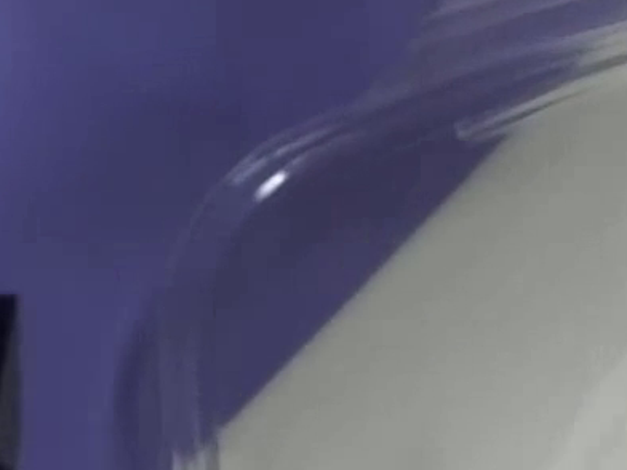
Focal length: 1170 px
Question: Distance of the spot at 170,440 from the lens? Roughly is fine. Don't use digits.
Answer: twenty-two centimetres

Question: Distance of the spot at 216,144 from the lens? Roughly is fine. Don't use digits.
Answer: twenty-two centimetres

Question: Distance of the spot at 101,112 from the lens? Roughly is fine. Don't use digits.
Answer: twenty centimetres

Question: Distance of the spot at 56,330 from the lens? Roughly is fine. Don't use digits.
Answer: twenty centimetres

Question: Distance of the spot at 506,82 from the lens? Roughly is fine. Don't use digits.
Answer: twenty-six centimetres

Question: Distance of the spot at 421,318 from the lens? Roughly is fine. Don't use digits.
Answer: twenty-five centimetres

